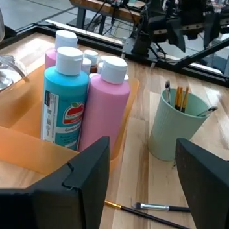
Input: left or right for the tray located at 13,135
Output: Left
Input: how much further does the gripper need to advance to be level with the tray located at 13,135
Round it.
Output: Approx. 12 cm
